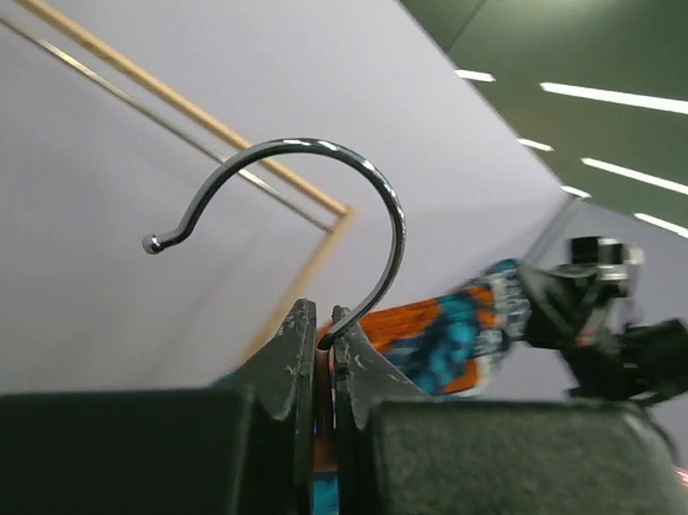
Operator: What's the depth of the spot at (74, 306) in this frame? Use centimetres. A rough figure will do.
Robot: 77 centimetres
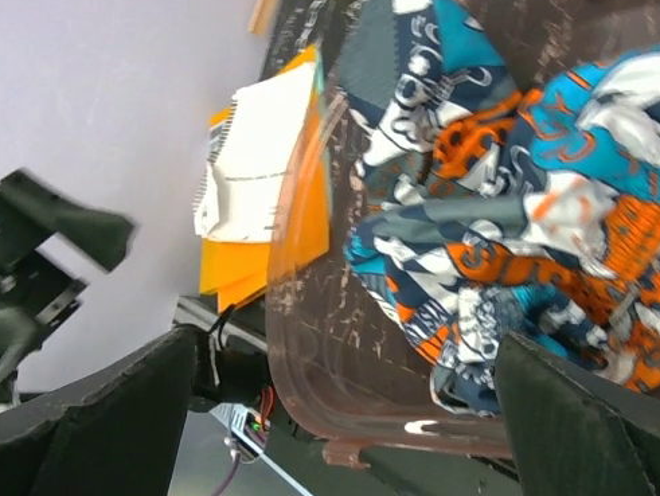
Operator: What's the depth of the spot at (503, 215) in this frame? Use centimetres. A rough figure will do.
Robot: 29 centimetres
